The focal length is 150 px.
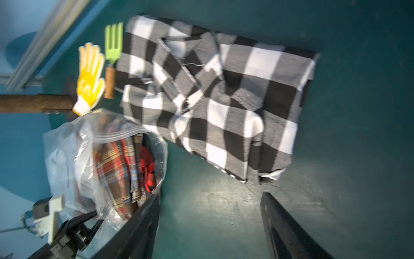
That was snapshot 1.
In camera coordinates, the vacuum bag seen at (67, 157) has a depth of 0.535 meters.
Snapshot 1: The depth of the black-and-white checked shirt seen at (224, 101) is 0.217 meters.
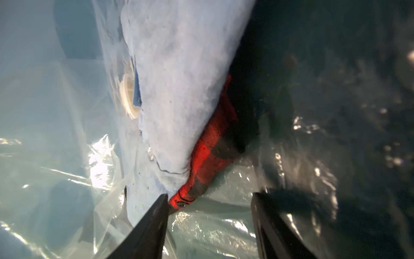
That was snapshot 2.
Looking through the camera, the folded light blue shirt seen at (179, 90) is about 0.077 meters away.
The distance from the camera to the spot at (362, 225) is 0.055 meters.
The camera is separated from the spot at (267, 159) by 0.084 meters.
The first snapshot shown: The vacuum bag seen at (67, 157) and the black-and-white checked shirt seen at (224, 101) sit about 0.644 meters from each other.
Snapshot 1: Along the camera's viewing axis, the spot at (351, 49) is 0.185 meters out.
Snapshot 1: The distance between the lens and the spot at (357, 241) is 0.201 meters.
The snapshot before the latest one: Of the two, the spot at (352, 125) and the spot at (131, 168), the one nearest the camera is the spot at (352, 125).
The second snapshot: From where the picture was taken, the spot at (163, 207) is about 0.091 meters away.
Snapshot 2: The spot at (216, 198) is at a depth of 0.126 meters.
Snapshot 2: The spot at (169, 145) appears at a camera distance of 0.100 meters.
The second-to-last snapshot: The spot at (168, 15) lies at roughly 0.303 meters from the camera.
